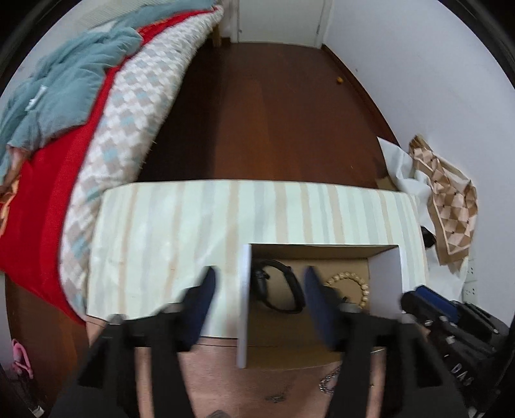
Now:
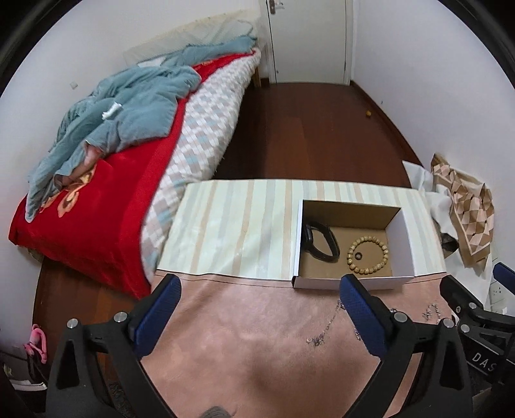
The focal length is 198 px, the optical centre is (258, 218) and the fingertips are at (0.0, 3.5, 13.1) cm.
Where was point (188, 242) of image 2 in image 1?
[110, 283]
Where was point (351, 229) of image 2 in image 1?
[322, 261]
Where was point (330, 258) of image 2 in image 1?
[291, 311]
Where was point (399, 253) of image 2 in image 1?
[386, 296]
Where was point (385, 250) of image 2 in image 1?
[365, 291]
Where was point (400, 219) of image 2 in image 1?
[394, 258]
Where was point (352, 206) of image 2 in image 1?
[328, 247]
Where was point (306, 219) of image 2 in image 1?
[257, 255]
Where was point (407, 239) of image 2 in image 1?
[400, 283]
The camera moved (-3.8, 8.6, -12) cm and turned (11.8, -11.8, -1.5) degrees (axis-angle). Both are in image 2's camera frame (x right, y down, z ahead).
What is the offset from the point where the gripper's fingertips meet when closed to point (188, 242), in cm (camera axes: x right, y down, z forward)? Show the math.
Same point in image 1: (110, 283)
Lens distortion: too large to triangulate
Estimated depth ≈ 34.6 cm
Right of the camera ≈ -12.9 cm
Down from the camera ≈ 4.5 cm
Offset = (right, down, depth) − fingertips = (-12.9, 4.5, 34.6) − (0.0, 3.5, 13.1) = (-12.9, 1.0, 21.5) cm
If I closed now, would that point be between the fingertips? no
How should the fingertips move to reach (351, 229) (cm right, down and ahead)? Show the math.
Same point in image 1: (322, 261)
Lens distortion: small
Corrected for the turn = (322, 261) rotated by (-11.8, 11.8, 1.5) degrees = (376, 316)
Parallax in y = 316 − 229 = 87 px
Pixels from centre = 316 − 218 = 98 px
Depth = (focal length × move down − pixels from centre × move ahead) / parallax = (198 × 8.6 − 98 × (-12)) / 87 = (1702.8 − (-1176)) / 87 = 2878.8 / 87 = 33.1 cm
Right of the camera ≈ 16.8 cm
Down from the camera ≈ 2.0 cm
Offset = (right, down, depth) − fingertips = (16.8, 2.0, 33.1) − (0.0, 3.5, 13.1) = (16.8, -1.5, 20.0) cm
If I closed now, would that point be between the fingertips? no
